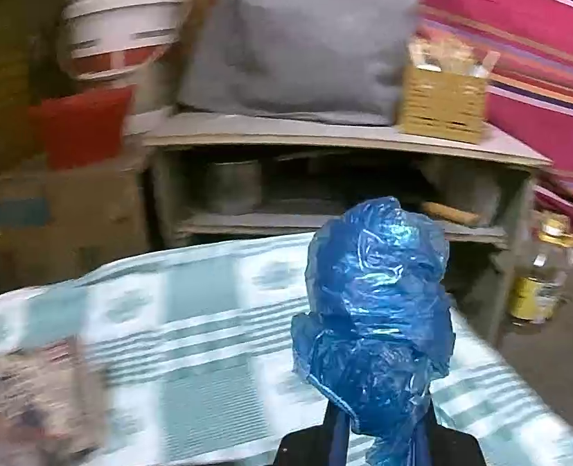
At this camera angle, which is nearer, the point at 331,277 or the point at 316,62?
the point at 331,277

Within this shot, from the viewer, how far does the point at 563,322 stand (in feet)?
3.62

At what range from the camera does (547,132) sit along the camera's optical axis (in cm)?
103.4

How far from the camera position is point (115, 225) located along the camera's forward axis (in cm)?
69.5

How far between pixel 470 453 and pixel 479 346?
28.9 centimetres

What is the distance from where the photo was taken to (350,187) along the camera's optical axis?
1011 mm

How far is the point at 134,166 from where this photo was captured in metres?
0.70

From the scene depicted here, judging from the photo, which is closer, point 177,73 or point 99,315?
point 99,315

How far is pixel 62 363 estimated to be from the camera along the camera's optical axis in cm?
27.0

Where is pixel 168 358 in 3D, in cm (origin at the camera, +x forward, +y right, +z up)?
(33.8, -10.2, -10.0)

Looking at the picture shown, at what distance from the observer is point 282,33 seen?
77.0cm

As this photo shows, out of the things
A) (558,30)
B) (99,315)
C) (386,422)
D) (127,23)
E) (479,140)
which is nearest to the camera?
(386,422)

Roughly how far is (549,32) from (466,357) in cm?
104.6

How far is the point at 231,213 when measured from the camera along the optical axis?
919 millimetres

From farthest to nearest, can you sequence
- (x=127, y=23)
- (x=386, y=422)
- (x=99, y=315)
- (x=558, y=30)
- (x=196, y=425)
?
(x=558, y=30)
(x=127, y=23)
(x=99, y=315)
(x=196, y=425)
(x=386, y=422)

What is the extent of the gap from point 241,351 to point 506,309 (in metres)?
1.02

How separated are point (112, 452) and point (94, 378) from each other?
53 mm

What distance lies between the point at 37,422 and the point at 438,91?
0.77 meters

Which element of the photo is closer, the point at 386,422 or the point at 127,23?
the point at 386,422

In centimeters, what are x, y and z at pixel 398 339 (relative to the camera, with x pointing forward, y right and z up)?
(10.3, 2.8, -2.7)

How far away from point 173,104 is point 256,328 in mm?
782

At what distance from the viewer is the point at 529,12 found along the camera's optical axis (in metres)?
0.90

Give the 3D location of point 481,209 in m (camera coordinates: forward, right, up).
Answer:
(0.841, 0.407, 0.057)
